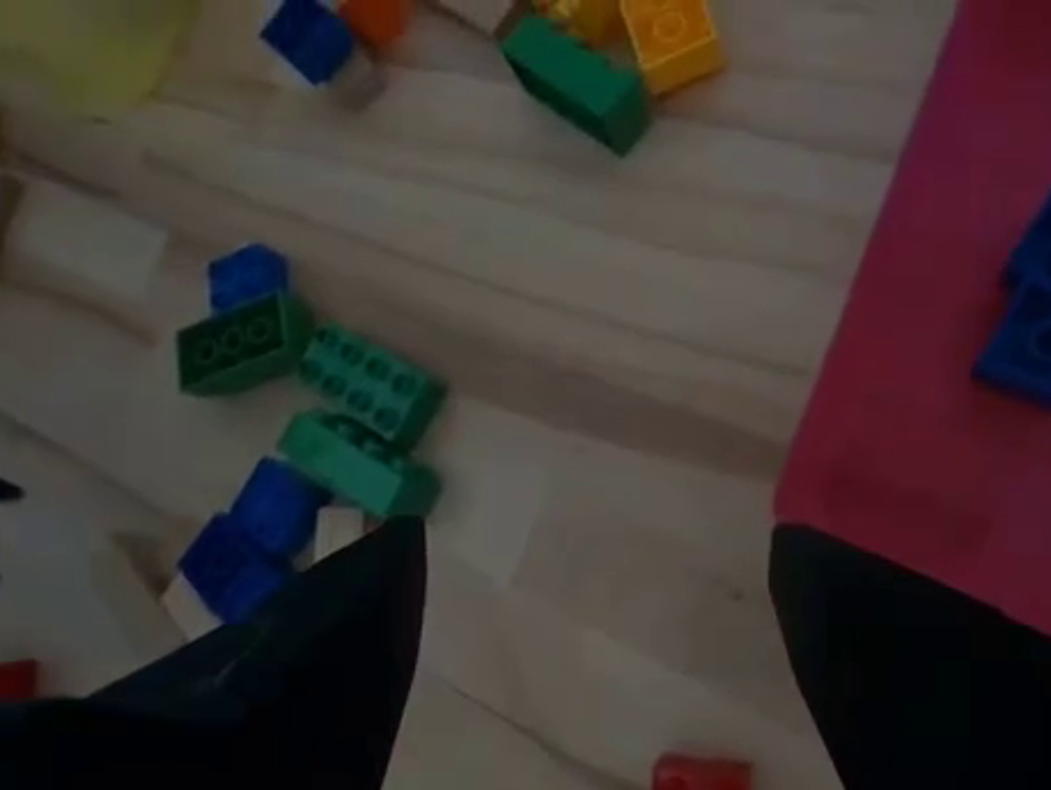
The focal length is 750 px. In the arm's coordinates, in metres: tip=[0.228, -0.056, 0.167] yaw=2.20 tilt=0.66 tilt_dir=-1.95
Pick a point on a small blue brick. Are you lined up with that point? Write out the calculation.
Small blue brick: at (1047, 357)
Going straight down, the gripper lands at: (758, 556)
Gap right in the image ≈ 0.095 m
Gap up in the image ≈ 0.064 m
Image right, in the arm's axes = (cos(yaw), sin(yaw)) = (cos(2.20), sin(2.20)) = (-0.589, 0.808)
Image up, in the arm's axes = (-sin(yaw), cos(yaw)) = (-0.808, -0.589)
Move = gap right · image right + gap up · image up = 0.095 · (-0.589, 0.808) + 0.064 · (-0.808, -0.589) = (-0.108, 0.039) m
New position = tip + move = (0.228, -0.056) + (-0.108, 0.039) = (0.120, -0.017) m
Length of the move = √((-0.108)² + 0.039²) = 0.115 m
Lined up (within 0.02 m)? 0.115 ≥ 0.02, so no
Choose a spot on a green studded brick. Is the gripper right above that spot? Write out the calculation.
Green studded brick: at (333, 448)
Going straight down, the gripper lands at: (758, 556)
Gap right in the image ≈ -0.164 m
Gap up in the image ≈ 0.044 m
Image right, in the arm's axes = (cos(yaw), sin(yaw)) = (cos(2.20), sin(2.20)) = (-0.589, 0.808)
Image up, in the arm's axes = (-sin(yaw), cos(yaw)) = (-0.808, -0.589)
Move = gap right · image right + gap up · image up = -0.164 · (-0.589, 0.808) + 0.044 · (-0.808, -0.589) = (0.061, -0.158) m
New position = tip + move = (0.228, -0.056) + (0.061, -0.158) = (0.289, -0.214) m
Length of the move = √(0.061² + (-0.158)²) = 0.169 m
Lined up (within 0.02 m)? 0.169 ≥ 0.02, so no
